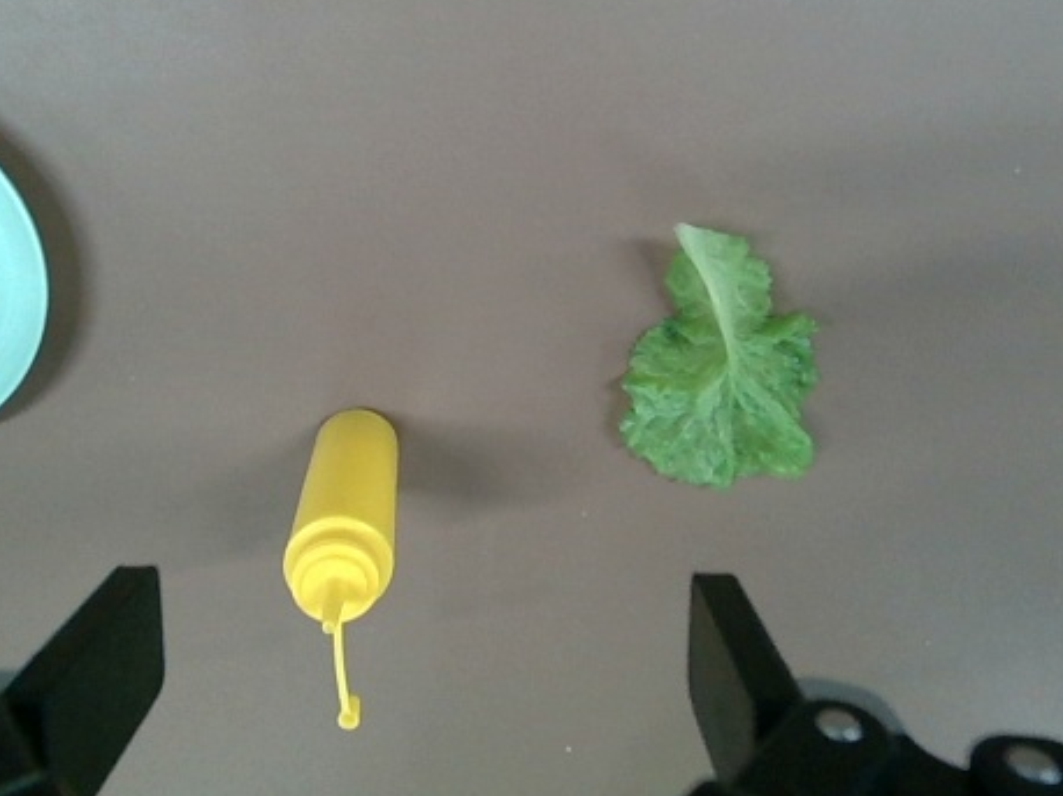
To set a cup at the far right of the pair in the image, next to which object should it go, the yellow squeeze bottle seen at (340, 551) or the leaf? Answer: The leaf.
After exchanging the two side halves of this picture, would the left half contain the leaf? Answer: Yes.
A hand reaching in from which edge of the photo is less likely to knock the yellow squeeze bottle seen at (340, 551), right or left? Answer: Right.
